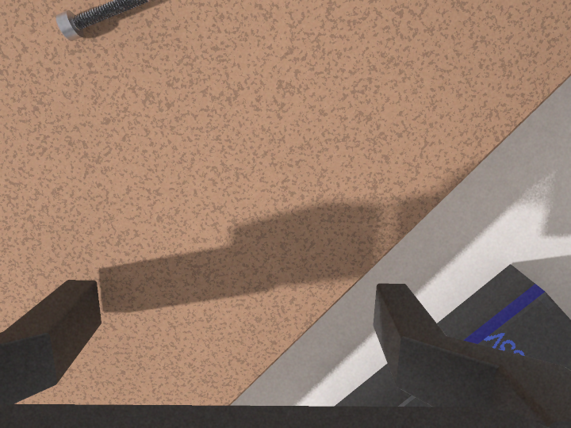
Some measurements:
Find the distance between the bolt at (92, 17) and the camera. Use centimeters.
Somewhere near 9.4 centimeters.
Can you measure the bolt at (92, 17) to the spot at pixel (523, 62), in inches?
Close to 3.8 inches.
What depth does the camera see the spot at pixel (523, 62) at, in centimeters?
The camera is 10.1 centimeters from the spot at pixel (523, 62).
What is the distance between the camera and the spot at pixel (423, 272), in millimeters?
157 millimeters or so.
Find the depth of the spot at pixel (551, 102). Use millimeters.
Roughly 140 millimeters.
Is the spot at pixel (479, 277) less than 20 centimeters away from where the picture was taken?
Yes.
